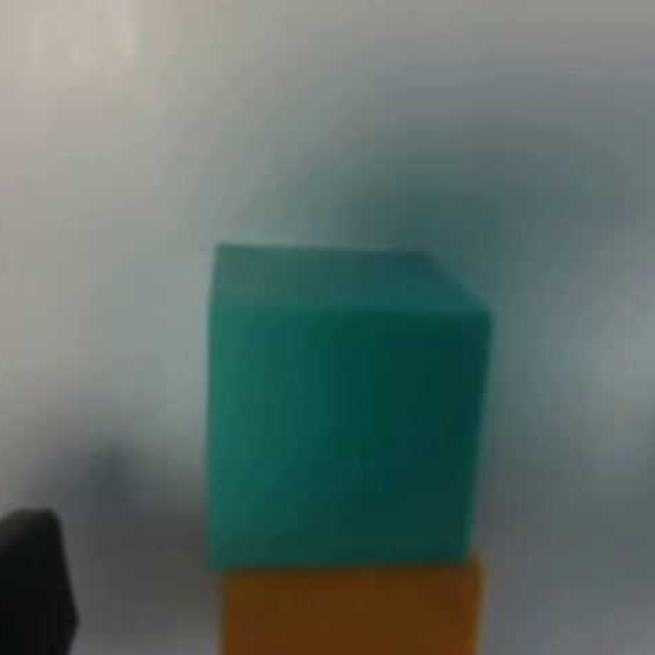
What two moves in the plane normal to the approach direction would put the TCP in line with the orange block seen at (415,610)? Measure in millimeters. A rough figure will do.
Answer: right: 2 millimetres / down: 11 millimetres
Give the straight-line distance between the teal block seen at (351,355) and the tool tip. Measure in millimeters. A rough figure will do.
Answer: 30 millimetres
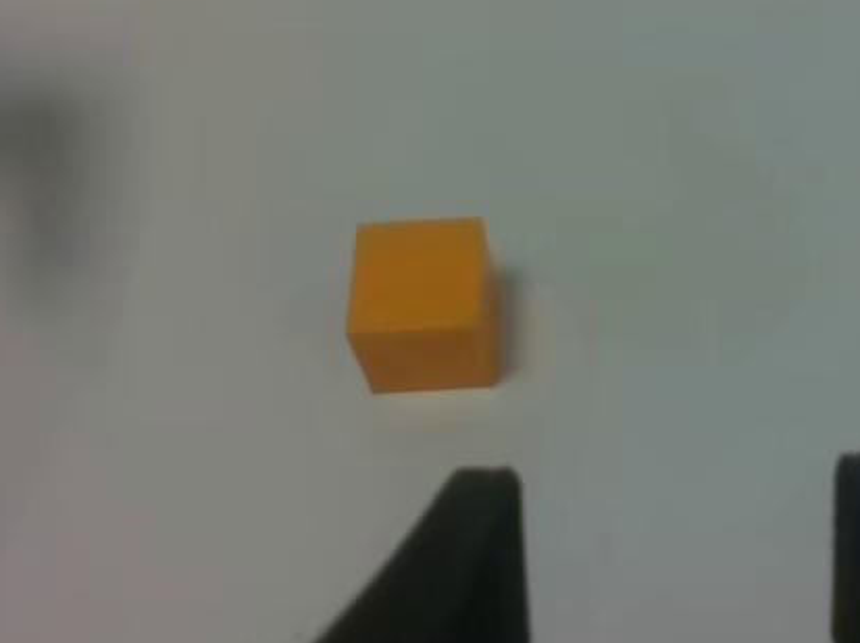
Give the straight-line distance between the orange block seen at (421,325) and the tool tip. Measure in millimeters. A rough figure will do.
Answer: 258 millimetres
